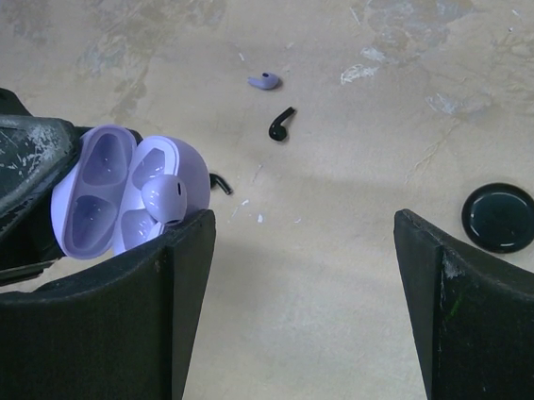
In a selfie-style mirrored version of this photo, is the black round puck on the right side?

no

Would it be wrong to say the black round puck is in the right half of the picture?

no

